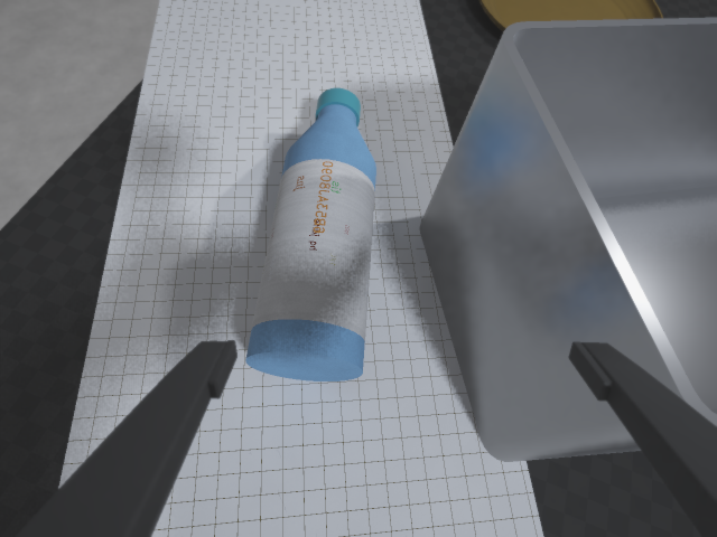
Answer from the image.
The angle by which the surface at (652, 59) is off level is 90°.
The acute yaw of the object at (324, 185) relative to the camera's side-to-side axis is 86°.
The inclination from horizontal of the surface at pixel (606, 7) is 0°.
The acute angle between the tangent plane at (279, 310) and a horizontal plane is 29°.
